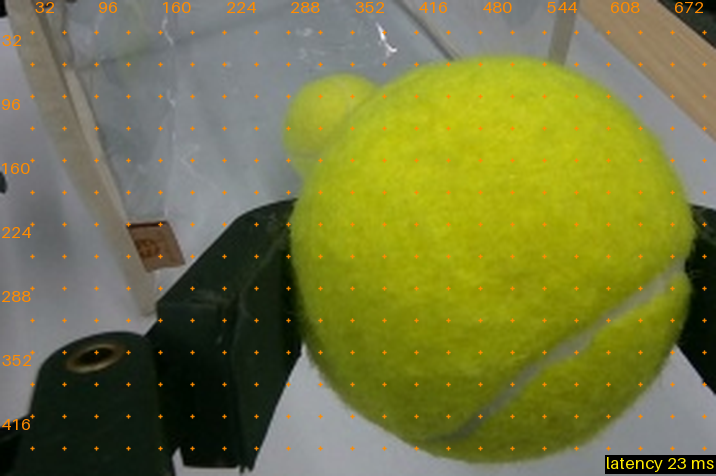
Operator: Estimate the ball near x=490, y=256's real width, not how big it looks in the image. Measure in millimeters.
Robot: 59
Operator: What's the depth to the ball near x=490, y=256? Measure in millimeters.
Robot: 71
